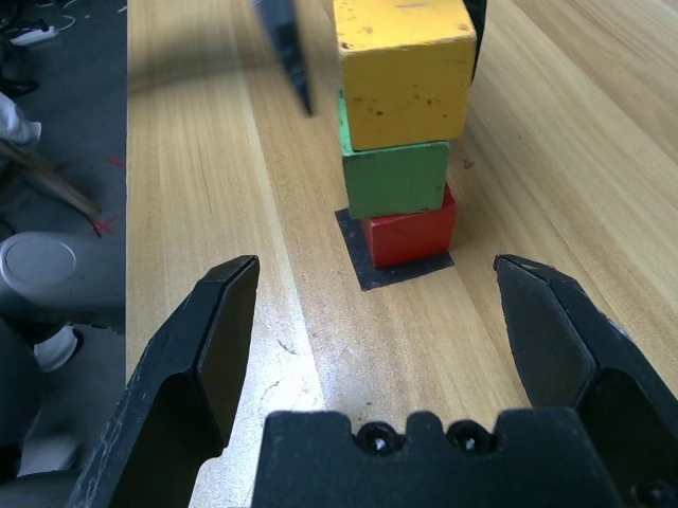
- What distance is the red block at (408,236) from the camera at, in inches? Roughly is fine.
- I'd estimate 8 inches.
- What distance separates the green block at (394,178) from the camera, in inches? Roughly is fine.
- I'd estimate 6 inches.
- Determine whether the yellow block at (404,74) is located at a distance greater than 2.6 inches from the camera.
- yes
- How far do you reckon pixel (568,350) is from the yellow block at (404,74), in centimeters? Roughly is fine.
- Approximately 9 centimeters.
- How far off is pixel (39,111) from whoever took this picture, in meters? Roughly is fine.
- 1.59 meters, roughly.
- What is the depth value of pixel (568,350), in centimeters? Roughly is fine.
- Close to 8 centimeters.
